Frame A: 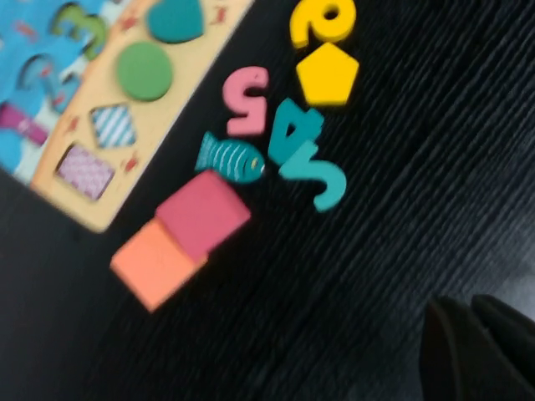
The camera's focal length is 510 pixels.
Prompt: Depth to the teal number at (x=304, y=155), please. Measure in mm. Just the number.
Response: 302

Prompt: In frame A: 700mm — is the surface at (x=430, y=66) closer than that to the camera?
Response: Yes

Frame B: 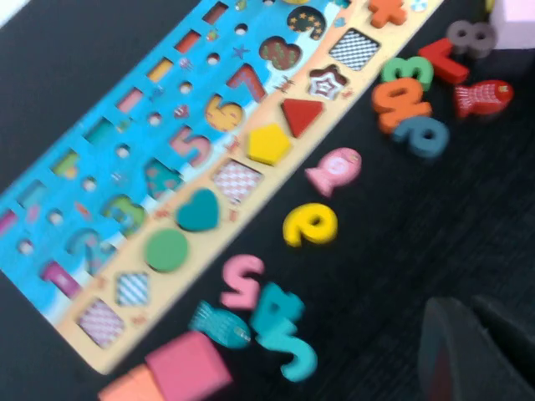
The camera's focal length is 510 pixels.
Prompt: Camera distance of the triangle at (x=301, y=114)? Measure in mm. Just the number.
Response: 409

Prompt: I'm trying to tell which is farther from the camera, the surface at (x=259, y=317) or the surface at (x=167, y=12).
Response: surface at (x=167, y=12)

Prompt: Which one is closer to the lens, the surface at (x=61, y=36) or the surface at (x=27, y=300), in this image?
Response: surface at (x=27, y=300)

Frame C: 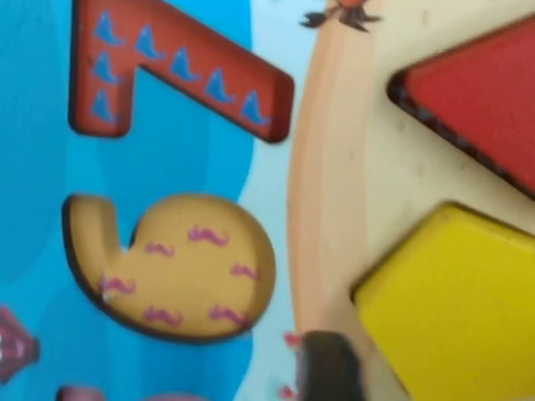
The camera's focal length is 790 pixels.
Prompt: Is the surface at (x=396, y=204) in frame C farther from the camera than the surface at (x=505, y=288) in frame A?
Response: No

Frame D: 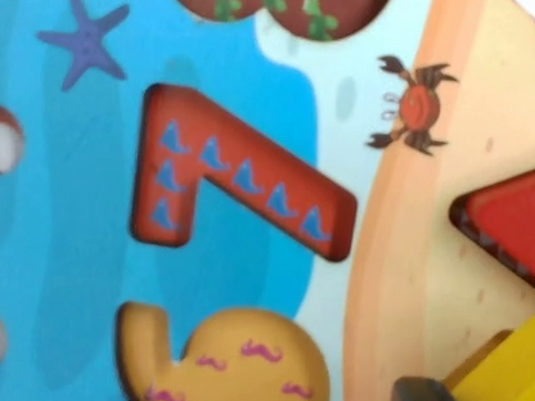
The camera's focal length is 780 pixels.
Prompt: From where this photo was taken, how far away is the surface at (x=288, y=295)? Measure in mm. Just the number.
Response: 129

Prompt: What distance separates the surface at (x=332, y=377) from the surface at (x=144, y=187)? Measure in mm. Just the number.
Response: 45

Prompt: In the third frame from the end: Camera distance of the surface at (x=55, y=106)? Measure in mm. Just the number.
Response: 496

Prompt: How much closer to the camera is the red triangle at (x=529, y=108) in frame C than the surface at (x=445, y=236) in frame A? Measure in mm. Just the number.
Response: 169

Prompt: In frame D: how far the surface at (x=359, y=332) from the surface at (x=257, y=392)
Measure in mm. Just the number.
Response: 22

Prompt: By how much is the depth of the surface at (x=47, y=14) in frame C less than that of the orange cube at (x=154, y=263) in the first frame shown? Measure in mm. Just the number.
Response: 172

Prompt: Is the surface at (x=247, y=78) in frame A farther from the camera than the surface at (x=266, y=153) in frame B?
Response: No

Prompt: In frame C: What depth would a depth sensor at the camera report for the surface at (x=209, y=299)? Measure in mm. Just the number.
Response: 141

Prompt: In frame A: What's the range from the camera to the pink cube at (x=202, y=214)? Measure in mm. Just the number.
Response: 296

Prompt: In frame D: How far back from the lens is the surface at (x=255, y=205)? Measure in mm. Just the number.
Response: 128

